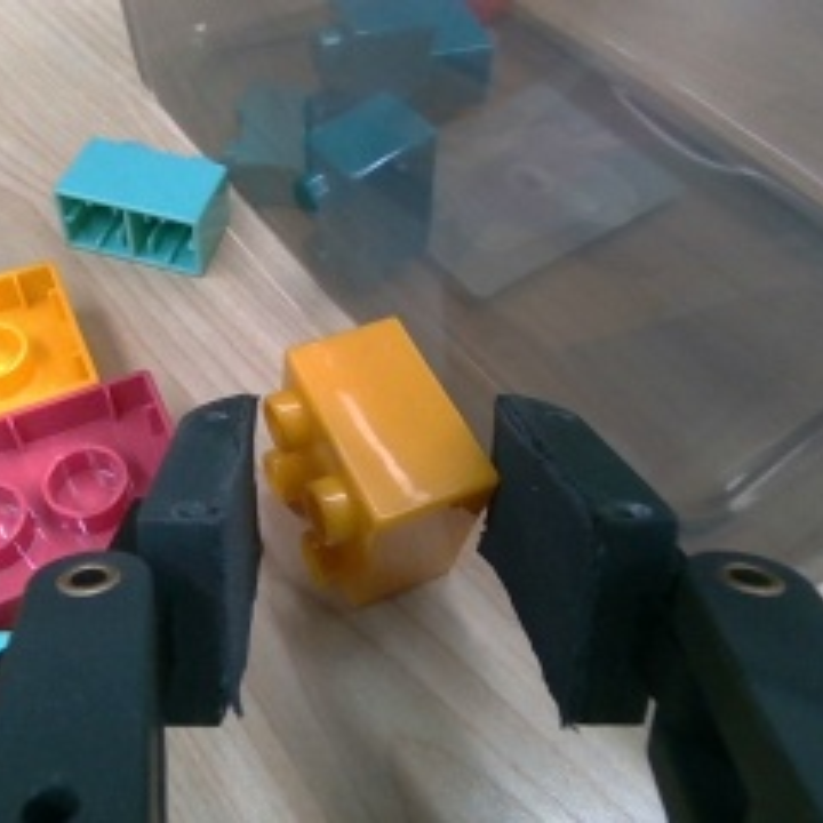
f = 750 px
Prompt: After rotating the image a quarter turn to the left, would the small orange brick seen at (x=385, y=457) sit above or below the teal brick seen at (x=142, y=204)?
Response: above

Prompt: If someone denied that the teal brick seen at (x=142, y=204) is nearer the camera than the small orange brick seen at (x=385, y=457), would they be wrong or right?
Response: right

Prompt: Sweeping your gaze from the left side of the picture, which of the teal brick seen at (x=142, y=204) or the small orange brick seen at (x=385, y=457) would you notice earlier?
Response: the teal brick

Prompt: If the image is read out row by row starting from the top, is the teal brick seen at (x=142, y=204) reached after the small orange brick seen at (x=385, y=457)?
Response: no

